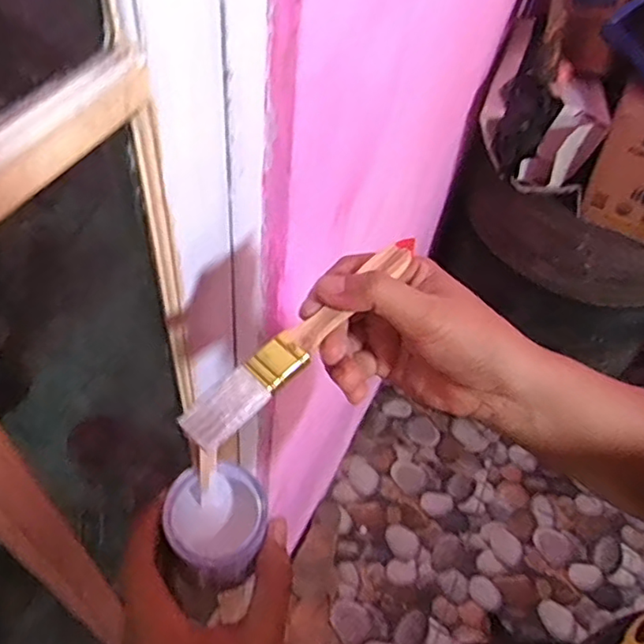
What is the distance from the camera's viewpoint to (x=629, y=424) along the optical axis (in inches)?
14.79

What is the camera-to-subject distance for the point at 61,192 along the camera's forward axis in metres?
0.47

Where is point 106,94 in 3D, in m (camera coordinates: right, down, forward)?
(-0.085, -0.090, 0.239)

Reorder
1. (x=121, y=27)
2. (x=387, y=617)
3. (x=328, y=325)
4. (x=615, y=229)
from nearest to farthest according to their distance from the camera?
(x=121, y=27) → (x=328, y=325) → (x=615, y=229) → (x=387, y=617)

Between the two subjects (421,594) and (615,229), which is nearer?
(615,229)

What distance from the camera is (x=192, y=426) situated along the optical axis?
0.29 meters

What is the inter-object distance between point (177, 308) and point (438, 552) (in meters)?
1.35

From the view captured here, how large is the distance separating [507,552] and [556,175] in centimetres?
94.3

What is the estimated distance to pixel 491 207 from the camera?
1.28m

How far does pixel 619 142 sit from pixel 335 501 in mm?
1052

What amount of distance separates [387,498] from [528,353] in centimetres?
133.0

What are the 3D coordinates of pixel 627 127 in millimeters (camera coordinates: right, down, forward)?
(562, -359, 1110)

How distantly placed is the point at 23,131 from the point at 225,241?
0.640 feet

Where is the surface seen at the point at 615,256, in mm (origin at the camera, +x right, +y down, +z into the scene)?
(623, -140, 1275)

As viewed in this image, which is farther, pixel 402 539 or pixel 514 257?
pixel 402 539

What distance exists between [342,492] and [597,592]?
66.4cm

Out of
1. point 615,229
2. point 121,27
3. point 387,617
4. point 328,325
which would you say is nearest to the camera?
point 121,27

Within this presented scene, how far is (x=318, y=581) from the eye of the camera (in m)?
1.43

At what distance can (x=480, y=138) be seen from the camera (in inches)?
47.45

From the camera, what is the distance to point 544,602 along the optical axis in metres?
1.47

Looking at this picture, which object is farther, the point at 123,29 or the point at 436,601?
the point at 436,601

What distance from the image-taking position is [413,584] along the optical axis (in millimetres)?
1473

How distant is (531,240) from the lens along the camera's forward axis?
1.27m
